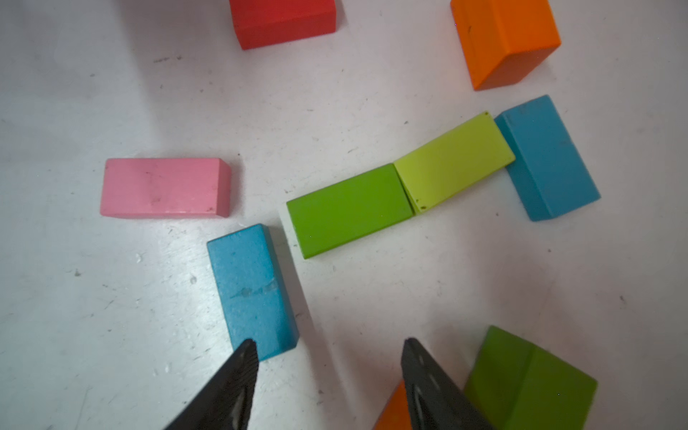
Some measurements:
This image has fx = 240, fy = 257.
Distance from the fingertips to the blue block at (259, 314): 4.2 centimetres.
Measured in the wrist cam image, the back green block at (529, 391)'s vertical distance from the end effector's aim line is 1.7 centimetres down.
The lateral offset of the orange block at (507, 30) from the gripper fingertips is 8.8 centimetres right.
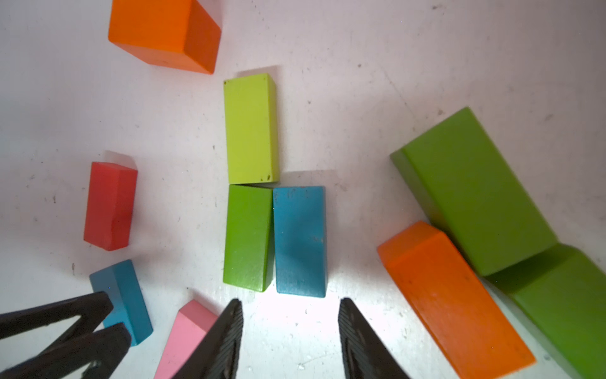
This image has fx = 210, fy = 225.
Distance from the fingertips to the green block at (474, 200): 8.8 centimetres.
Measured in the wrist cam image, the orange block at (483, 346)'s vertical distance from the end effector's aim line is 0.8 centimetres down.
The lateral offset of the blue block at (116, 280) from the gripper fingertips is 13.5 centimetres left.
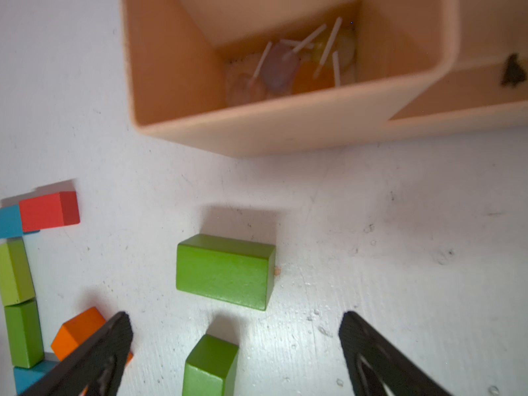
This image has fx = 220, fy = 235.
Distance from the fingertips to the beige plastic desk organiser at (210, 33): 13.6 centimetres.
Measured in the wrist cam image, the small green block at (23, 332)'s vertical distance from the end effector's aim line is 13.0 centimetres down.
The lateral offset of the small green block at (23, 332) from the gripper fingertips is 22.3 centimetres left.
